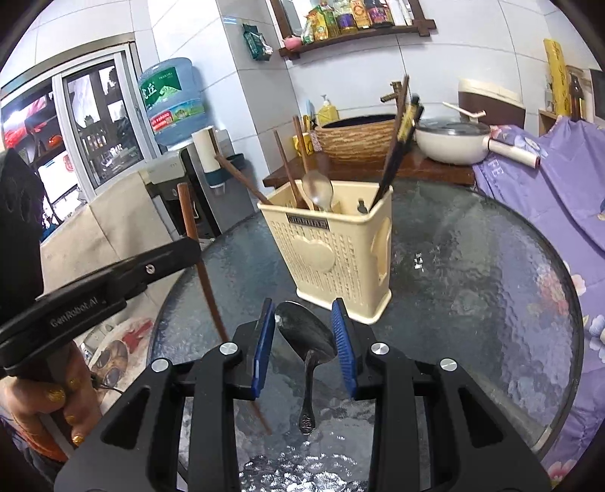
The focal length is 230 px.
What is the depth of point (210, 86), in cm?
80.3
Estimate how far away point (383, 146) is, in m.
0.696
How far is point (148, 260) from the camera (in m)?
0.110
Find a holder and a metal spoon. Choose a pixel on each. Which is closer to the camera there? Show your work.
Holder: at (333, 250), depth ≈ 23.1 cm
Metal spoon: at (304, 337), depth ≈ 10.9 cm
Compare the depths: 10.9 < 23.1
Closer to the camera: metal spoon
